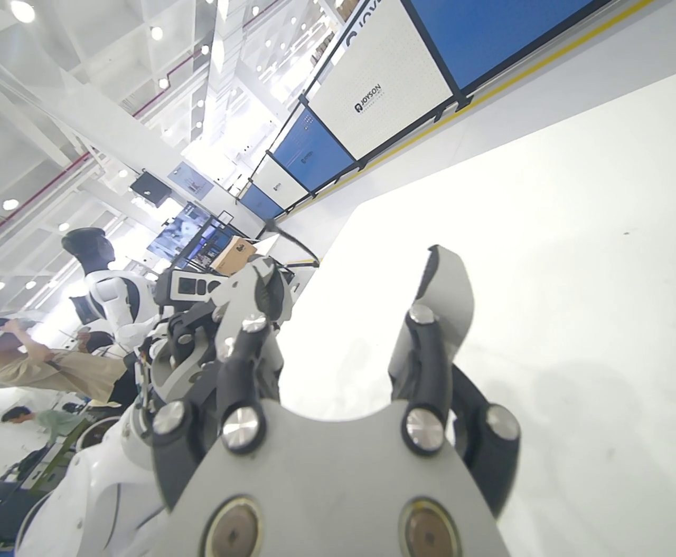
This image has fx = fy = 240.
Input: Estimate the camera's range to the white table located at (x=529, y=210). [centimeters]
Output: 29.2
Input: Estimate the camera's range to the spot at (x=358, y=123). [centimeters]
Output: 255.2
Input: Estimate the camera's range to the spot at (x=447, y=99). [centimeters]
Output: 205.7
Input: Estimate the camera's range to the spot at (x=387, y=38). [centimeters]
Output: 186.6
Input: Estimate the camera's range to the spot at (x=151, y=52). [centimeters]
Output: 351.8
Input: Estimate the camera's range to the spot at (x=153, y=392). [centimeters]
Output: 18.4
